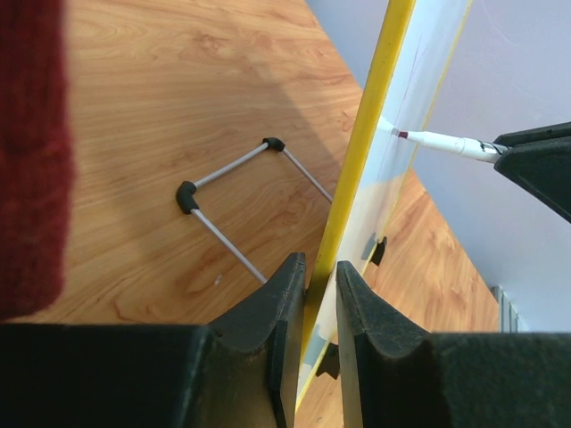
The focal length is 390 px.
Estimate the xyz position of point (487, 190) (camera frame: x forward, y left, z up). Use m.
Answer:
(0.704, -0.387, 0.046)

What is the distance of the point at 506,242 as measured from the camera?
0.716 meters

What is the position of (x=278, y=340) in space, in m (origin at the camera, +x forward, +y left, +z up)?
(0.078, 0.001, -0.025)

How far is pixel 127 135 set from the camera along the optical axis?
270 millimetres

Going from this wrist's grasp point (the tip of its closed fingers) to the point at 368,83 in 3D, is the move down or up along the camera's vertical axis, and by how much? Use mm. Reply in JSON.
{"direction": "up", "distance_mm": 54}

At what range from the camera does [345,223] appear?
119 millimetres

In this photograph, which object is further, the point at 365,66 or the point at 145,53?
the point at 365,66

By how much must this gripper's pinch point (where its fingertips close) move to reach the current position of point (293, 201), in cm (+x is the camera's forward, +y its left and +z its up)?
(22.6, 0.5, 3.3)

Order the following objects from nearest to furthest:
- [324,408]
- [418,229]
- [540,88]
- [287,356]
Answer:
1. [287,356]
2. [324,408]
3. [418,229]
4. [540,88]

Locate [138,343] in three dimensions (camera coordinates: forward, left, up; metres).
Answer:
(0.035, 0.013, -0.011)

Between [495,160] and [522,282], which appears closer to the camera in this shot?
[495,160]

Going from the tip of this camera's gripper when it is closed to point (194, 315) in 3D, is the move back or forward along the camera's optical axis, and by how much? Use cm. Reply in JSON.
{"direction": "forward", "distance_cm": 9.2}

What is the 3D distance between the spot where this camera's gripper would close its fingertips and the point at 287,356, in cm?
6.1

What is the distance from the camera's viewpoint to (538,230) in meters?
0.680

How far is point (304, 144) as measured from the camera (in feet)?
1.444

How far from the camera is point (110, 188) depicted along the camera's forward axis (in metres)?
0.242

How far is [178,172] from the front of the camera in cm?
28.7

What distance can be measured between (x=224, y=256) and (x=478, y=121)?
595 millimetres

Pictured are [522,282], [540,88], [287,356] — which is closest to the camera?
[287,356]

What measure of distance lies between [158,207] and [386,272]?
277mm

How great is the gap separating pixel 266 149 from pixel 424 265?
0.290 meters

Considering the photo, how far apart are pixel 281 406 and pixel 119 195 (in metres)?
0.200

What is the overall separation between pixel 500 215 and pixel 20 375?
80.3 cm

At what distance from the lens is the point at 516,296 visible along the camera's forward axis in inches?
29.15

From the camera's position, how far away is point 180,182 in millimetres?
284

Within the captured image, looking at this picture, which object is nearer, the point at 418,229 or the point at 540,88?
the point at 418,229

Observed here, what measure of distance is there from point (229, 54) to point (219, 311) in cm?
28.4
